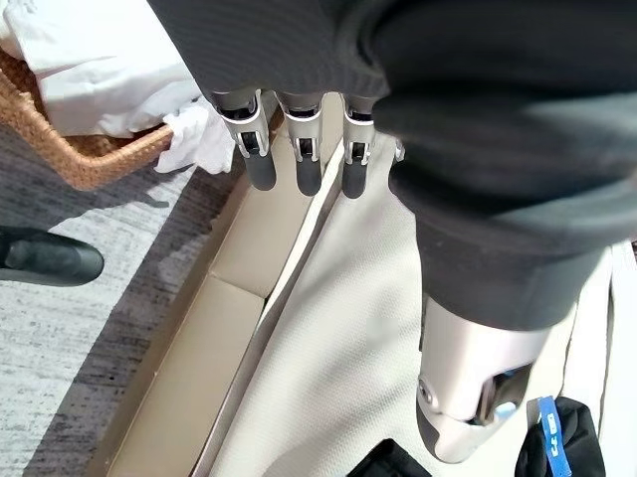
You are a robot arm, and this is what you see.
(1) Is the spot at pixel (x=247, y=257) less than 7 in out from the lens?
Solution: No.
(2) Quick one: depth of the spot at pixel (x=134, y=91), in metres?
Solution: 0.319 m.
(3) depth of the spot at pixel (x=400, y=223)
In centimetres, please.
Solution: 35.5 cm.
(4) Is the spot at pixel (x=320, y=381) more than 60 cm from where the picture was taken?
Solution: No.
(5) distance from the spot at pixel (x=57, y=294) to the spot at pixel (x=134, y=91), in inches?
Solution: 12.0 in.
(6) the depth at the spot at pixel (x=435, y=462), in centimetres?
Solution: 29.2 cm.
